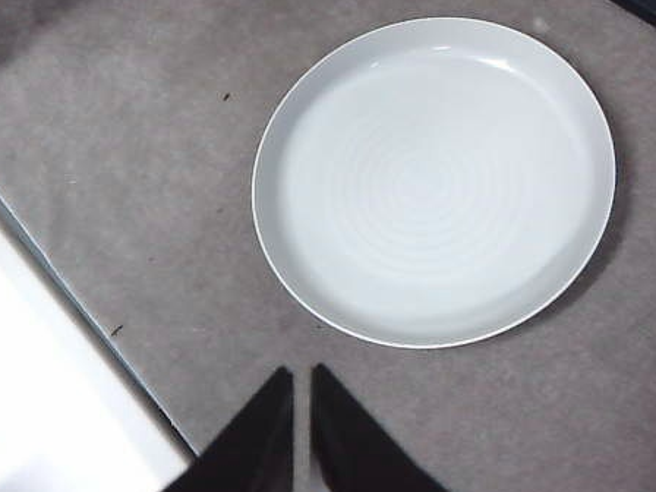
depth order the spot at pixel (360, 194) vs the spot at pixel (117, 49) - farther = the spot at pixel (117, 49)
the plate at (434, 180) z-depth = 357 mm
the plate at (434, 180) to the spot at pixel (542, 66) straight line = 81 mm
